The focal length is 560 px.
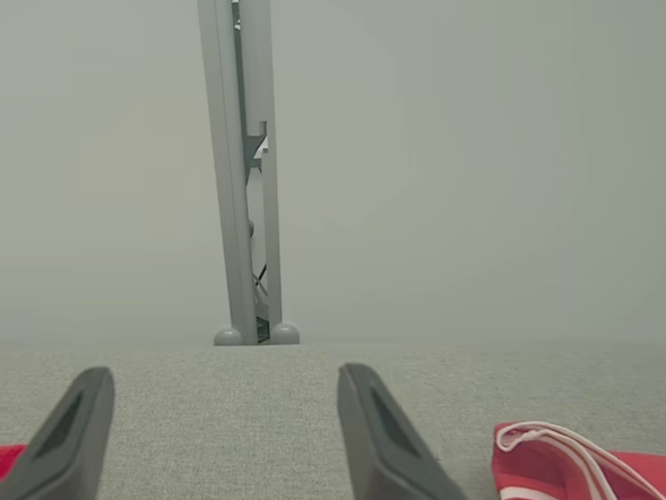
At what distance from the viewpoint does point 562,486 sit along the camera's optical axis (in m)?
0.265

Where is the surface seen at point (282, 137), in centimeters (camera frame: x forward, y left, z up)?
(68.1, 6.3, 13.2)

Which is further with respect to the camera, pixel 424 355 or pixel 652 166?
pixel 652 166

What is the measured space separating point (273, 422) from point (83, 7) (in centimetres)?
52.7

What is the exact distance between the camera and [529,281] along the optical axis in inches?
29.62

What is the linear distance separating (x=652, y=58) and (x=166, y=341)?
641 mm

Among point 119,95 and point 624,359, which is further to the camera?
point 119,95

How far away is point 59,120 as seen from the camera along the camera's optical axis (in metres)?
0.644

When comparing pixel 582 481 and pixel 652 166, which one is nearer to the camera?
pixel 582 481

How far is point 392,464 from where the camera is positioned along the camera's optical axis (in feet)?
0.268

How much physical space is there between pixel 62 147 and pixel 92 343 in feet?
0.871

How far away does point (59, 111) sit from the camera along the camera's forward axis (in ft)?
2.102

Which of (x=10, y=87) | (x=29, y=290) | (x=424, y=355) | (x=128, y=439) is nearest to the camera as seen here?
(x=128, y=439)

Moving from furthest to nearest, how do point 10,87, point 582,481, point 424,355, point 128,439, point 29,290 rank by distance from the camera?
1. point 29,290
2. point 10,87
3. point 424,355
4. point 128,439
5. point 582,481

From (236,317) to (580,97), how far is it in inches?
18.36

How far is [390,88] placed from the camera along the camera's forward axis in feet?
2.202

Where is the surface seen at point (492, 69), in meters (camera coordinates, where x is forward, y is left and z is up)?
(0.671, -0.164, 0.190)

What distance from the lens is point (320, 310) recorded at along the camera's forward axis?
0.754 metres

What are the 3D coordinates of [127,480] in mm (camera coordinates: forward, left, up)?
(277, 111, -125)

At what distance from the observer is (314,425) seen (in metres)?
0.333

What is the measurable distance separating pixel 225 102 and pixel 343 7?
158 mm

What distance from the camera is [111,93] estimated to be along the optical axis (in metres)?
0.642

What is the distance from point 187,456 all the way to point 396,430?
0.245 metres
